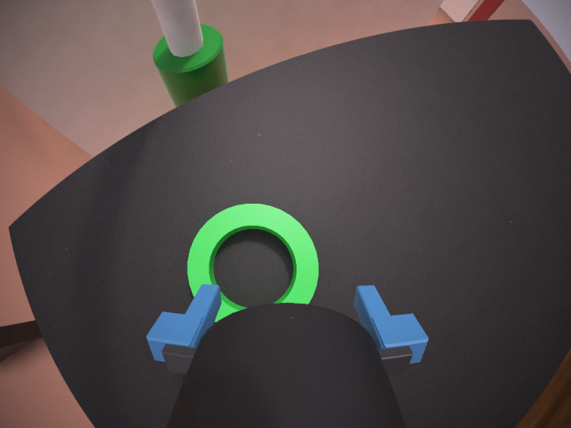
Query: Could you estimate how far pixel 149,305 is from the camera? (Unit: cm)
Result: 23.3
Query: Could you estimate how far pixel 83,147 is from the camera? (Unit: cm)
Result: 59.1
Query: Could you estimate how far pixel 490,380 is from the camera? (Unit: cm)
Result: 24.6
Query: Could you estimate how far pixel 422,309 is from the camera? (Unit: cm)
Result: 25.7
Query: Could you estimate how far pixel 212,231 is from the camera? (Unit: cm)
Result: 22.9
Query: Could you estimate how far pixel 425,152 is from the camera? (Unit: cm)
Result: 29.2
